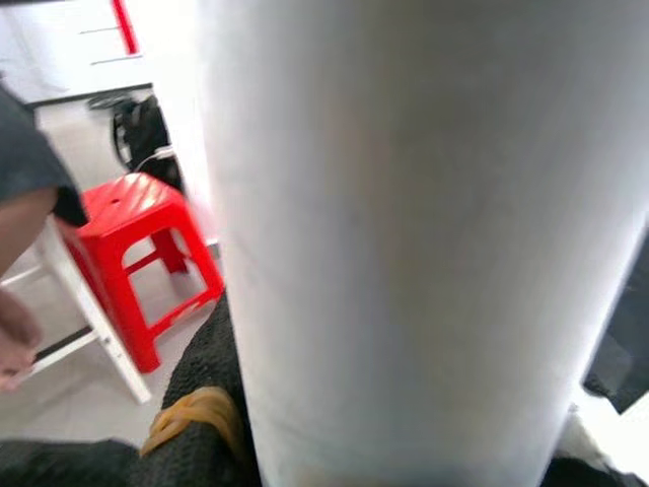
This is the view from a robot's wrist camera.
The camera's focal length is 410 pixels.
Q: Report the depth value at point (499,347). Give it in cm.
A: Roughly 5.4 centimeters from the viewpoint.
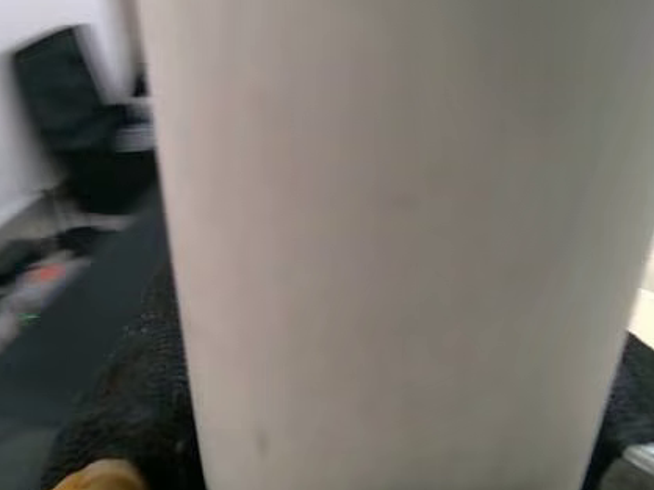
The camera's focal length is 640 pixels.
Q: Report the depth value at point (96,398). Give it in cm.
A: Roughly 6.4 centimeters from the viewpoint.
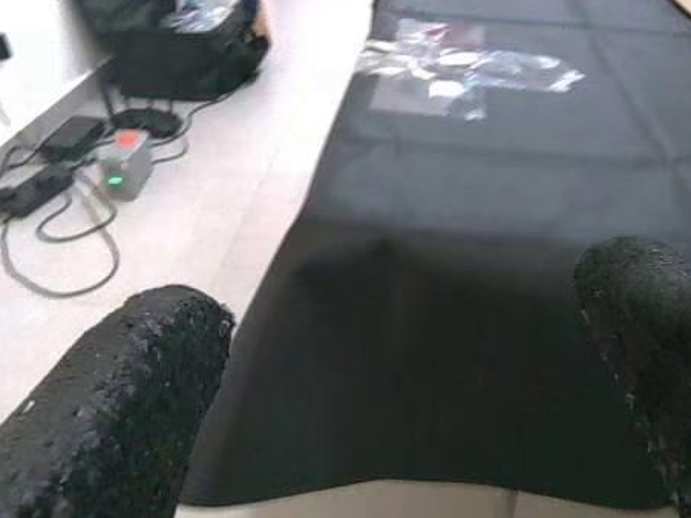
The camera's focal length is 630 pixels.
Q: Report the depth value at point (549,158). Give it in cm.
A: Roughly 30.7 centimeters from the viewpoint.
